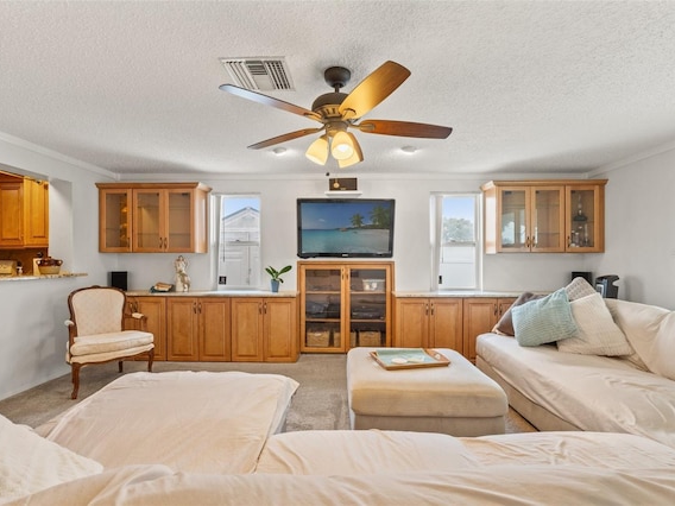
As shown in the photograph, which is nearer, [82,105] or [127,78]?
[127,78]

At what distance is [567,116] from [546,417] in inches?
87.5

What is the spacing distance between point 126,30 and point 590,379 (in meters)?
3.25

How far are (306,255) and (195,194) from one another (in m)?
1.61

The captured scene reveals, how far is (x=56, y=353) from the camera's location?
3.53m

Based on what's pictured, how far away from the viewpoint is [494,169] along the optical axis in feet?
13.7

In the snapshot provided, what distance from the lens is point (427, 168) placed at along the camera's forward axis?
4.15 meters

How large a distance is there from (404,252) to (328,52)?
3122mm

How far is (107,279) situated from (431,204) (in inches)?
176

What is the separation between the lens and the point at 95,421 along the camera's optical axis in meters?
1.37

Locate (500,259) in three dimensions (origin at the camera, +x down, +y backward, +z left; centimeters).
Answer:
(9, -447, -220)

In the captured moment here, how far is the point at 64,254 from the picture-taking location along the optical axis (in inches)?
148

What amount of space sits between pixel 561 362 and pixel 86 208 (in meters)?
5.13

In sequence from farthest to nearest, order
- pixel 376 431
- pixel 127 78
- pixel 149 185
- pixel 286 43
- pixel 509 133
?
1. pixel 149 185
2. pixel 509 133
3. pixel 127 78
4. pixel 286 43
5. pixel 376 431

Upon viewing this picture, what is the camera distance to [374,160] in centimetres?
382

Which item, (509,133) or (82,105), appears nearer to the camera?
(82,105)

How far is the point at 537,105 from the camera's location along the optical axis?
2362 millimetres

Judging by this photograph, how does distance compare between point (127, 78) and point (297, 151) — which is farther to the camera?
point (297, 151)

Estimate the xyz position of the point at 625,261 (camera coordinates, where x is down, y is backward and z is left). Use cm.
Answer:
(10, -373, -323)

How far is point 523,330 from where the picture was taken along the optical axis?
117 inches

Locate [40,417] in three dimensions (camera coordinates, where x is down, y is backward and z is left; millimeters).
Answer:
(1310, -2596, 2359)

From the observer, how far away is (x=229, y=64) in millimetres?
1788

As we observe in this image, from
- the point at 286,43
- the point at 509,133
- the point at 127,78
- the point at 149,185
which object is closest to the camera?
the point at 286,43
